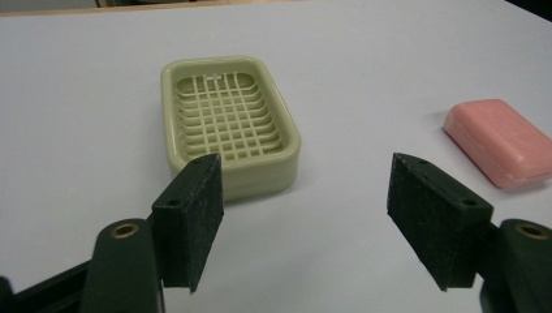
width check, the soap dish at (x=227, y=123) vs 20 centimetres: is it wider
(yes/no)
no

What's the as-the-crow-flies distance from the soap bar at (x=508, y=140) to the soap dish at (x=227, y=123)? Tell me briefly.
About 21.0 centimetres.

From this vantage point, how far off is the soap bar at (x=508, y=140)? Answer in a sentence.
It's about 21.0 centimetres away.

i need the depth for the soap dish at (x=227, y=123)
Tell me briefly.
Maybe 20.7 centimetres.

